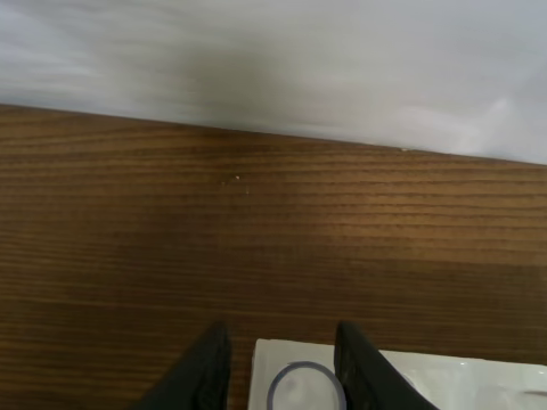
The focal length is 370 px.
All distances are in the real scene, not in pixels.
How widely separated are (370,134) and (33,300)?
0.746ft

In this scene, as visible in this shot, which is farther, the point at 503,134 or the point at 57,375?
the point at 503,134

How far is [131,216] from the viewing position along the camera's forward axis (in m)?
0.229

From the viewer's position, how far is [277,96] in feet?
0.745

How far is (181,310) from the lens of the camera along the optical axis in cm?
20.8

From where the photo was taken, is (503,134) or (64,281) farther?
(503,134)

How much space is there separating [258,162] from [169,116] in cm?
6.9

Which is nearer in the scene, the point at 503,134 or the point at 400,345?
the point at 400,345

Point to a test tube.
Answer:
(304, 367)

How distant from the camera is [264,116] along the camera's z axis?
246mm

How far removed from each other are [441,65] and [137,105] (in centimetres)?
18.8

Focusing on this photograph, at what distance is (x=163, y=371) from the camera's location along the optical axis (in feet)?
0.638

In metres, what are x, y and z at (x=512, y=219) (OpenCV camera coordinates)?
(0.160, 0.010, 0.242)

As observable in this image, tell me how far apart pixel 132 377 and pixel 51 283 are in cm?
7.2

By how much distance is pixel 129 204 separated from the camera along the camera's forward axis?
232mm

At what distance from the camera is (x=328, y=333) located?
206 millimetres

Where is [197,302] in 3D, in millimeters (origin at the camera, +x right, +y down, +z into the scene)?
(-43, 55, 210)

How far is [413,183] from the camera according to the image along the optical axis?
0.811 ft
